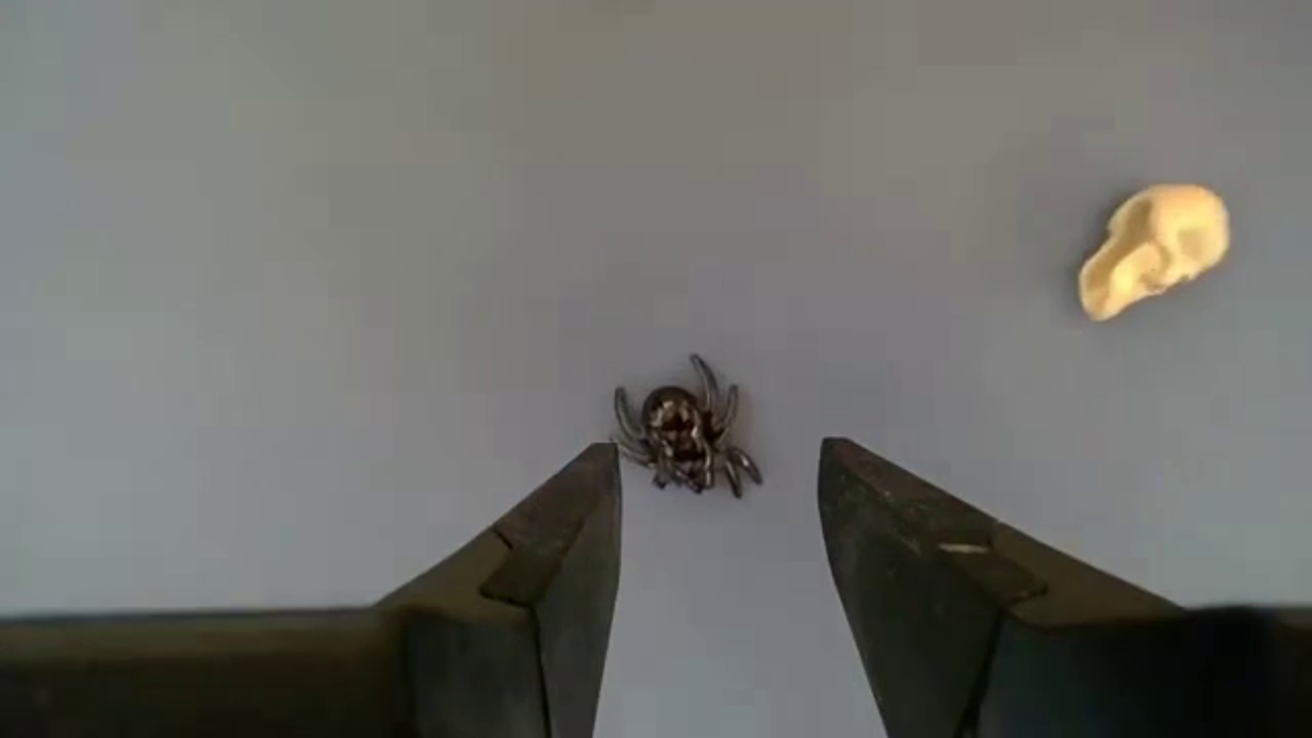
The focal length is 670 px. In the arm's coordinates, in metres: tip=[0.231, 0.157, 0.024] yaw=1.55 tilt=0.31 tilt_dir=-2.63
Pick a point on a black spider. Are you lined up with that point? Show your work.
Black spider: at (683, 433)
Spot straight below the gripper: (725, 449)
Error right in the image ≈ -0.008 m
Error up in the image ≈ 0.003 m
Image right, in the arm's axes = (cos(yaw), sin(yaw)) = (cos(1.55), sin(1.55)) = (0.021, 1.000)
Image up, in the arm's axes = (-sin(yaw), cos(yaw)) = (-1.000, 0.021)
Move = error right · image right + error up · image up = -0.008 · (0.021, 1.000) + 0.003 · (-1.000, 0.021) = (-0.003, -0.008) m
Target = tip + move = (0.231, 0.157) + (-0.003, -0.008) = (0.228, 0.149) m
Distance to move = √((-0.003)² + (-0.008)²) = 0.009 m
Lined up (within 0.02 m)? 0.009 < 0.02, so yes
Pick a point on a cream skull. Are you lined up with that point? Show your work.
Cream skull: at (1155, 251)
Spot straight below the gripper: (725, 449)
Error right in the image ≈ 0.072 m
Error up in the image ≈ 0.039 m
Image right, in the arm's axes = (cos(yaw), sin(yaw)) = (cos(1.55), sin(1.55)) = (0.021, 1.000)
Image up, in the arm's axes = (-sin(yaw), cos(yaw)) = (-1.000, 0.021)
Move = error right · image right + error up · image up = 0.072 · (0.021, 1.000) + 0.039 · (-1.000, 0.021) = (-0.037, 0.073) m
Target = tip + move = (0.231, 0.157) + (-0.037, 0.073) = (0.194, 0.230) m
Distance to move = √((-0.037)² + 0.073²) = 0.082 m
Lined up (within 0.02 m)? 0.082 ≥ 0.02, so no
